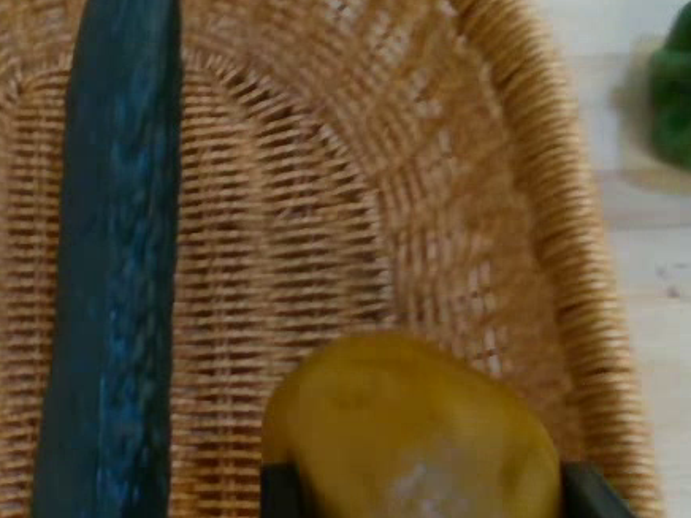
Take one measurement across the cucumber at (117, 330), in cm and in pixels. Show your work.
Physical span ≈ 3.4 cm
Opposite edges: (56, 325), (171, 336)
Span in the image = √((171 - 56)² + (336 - 325)²) = 116 px
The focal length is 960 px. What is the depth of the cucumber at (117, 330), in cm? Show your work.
Depth = focal length × physical span / span in the image = 960 × 3.4 / 116 = 28.1 cm
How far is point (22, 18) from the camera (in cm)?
33.8
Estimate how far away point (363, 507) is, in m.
0.162
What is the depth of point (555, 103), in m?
0.278
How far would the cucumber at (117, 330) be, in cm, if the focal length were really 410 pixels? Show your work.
Depth = focal length × physical span / span in the image = 410 × 3.4 / 116 = 12.0 cm
